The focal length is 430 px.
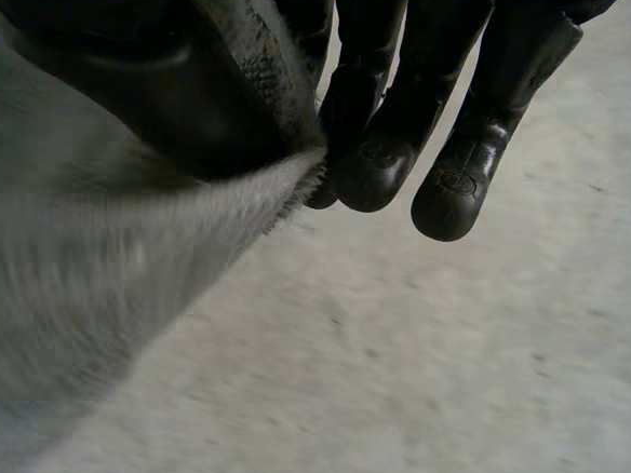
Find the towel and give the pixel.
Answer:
(78, 267)

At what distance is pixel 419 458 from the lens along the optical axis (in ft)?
1.752

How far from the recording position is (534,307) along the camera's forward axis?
1.983 ft

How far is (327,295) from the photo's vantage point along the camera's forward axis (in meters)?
0.555

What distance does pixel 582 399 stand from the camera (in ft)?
1.934

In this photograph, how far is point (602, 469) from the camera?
57.5cm

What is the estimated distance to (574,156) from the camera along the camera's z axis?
0.668m

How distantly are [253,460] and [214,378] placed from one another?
0.348ft

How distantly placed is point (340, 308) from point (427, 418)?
7.10 inches

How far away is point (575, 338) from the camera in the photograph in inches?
23.80

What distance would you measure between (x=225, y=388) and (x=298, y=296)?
142mm

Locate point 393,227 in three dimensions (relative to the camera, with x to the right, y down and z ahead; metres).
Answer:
(0.108, -0.013, 0.593)

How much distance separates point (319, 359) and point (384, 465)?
154mm

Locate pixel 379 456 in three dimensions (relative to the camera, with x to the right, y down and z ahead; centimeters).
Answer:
(8.0, 27.4, 52.5)

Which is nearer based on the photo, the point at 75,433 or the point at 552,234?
the point at 75,433

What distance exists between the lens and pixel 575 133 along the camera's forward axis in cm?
67.5

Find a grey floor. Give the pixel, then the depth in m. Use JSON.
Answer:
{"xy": [423, 376], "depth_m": 0.556}
